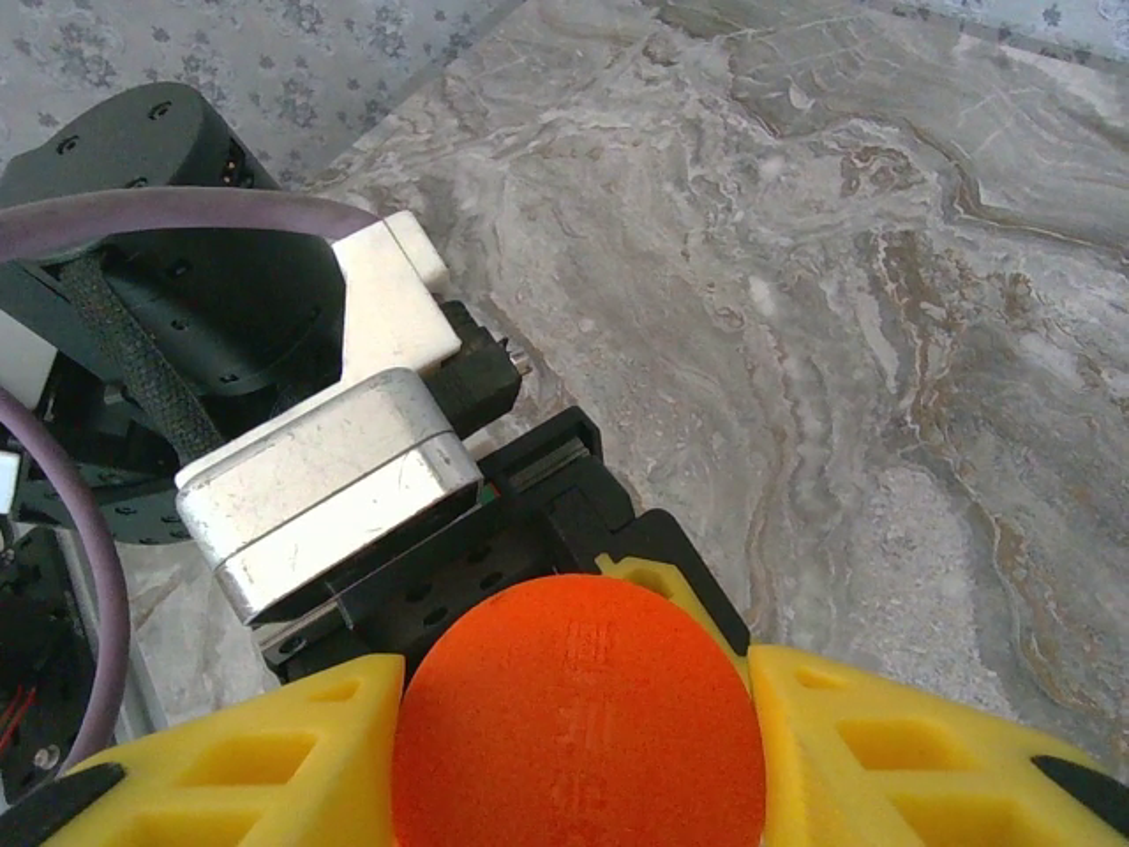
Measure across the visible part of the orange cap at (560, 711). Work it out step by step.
Real span ≈ 4.2 cm
Opposite edges: (403, 711), (752, 711)
Span in the image = 752 - 403 = 349 px
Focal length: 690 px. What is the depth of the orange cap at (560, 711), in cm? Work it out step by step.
Depth = focal length * real span / span in the image = 690 * 4.2 / 349 = 8.3 cm
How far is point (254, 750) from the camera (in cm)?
7.2
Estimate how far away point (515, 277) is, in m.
0.506
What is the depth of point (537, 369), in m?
0.460
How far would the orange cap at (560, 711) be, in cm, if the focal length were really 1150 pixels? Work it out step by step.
Depth = focal length * real span / span in the image = 1150 * 4.2 / 349 = 13.8 cm
